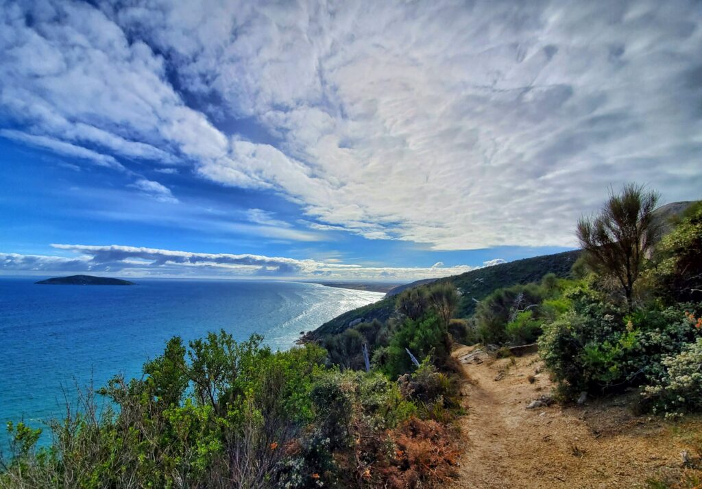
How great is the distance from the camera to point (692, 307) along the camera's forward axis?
647cm

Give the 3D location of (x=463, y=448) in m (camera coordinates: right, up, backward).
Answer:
(2.49, -4.49, -6.45)

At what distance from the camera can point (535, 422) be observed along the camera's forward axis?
270 inches

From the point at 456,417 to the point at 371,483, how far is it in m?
4.02

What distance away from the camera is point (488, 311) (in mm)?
21031

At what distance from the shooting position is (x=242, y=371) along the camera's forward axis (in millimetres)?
6176

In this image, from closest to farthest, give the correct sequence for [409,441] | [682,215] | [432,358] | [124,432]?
[124,432], [409,441], [682,215], [432,358]

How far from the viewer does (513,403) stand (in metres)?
8.48

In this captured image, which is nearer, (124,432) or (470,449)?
(124,432)

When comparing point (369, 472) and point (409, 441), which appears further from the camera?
point (409, 441)

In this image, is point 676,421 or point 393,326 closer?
point 676,421

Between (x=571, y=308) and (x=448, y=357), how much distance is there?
5913 millimetres

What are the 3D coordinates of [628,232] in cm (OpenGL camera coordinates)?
(804, 35, -847)

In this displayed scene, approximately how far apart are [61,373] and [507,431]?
3461 centimetres

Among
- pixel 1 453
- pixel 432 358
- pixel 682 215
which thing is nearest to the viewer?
pixel 1 453

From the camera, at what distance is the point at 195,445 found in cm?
447

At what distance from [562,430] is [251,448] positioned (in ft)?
20.3

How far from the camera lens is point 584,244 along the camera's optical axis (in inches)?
369

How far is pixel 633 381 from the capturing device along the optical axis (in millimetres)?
6184

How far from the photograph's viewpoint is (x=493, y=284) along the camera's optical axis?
140 ft

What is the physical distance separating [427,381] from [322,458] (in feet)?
17.9

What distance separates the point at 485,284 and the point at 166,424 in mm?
45922

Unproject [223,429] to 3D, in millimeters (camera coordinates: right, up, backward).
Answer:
(-2234, -3246, -5145)
